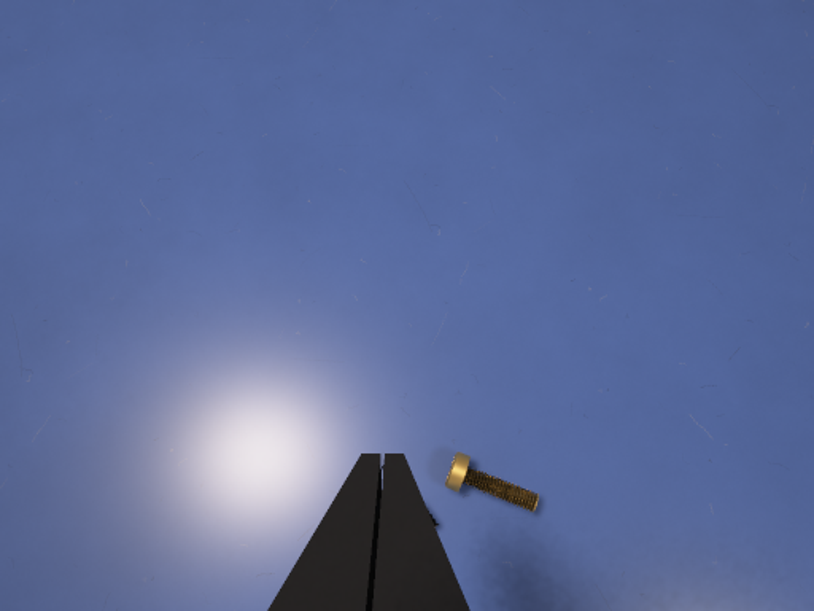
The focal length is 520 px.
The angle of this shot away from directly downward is 23°.
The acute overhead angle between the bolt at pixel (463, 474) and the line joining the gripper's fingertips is 22°.
